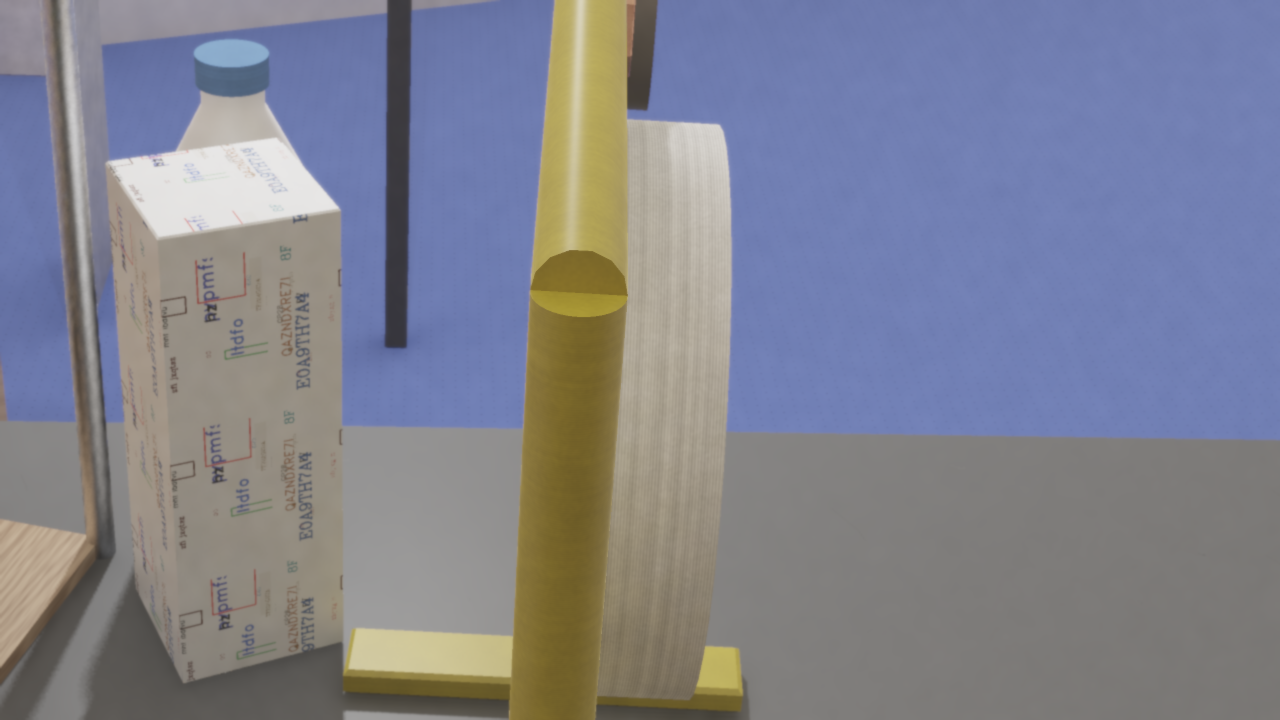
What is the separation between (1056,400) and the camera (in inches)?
114.38

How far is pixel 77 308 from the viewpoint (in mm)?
791

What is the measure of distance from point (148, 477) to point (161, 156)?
0.417 feet

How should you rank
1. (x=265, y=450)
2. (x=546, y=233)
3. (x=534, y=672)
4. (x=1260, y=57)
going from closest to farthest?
(x=546, y=233)
(x=534, y=672)
(x=265, y=450)
(x=1260, y=57)

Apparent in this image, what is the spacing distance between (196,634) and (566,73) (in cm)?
51.3

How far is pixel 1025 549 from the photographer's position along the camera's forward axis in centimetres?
91.1

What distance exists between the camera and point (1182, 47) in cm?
423.5

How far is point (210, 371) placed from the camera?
0.723 metres

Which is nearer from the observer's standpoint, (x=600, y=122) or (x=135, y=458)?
(x=600, y=122)

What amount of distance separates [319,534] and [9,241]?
2485mm

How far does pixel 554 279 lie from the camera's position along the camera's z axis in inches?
10.41

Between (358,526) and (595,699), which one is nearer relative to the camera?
(595,699)

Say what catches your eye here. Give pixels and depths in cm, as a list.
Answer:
- box (231,400): 73.3 cm

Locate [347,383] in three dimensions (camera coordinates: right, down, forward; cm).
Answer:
(-41.7, 3.3, 280.4)

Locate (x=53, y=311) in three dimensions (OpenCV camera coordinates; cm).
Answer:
(-87.0, -7.2, 292.0)

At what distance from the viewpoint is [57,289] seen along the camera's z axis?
2978mm

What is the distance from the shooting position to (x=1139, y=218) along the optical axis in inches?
136.68

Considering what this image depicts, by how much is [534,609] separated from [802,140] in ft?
11.220
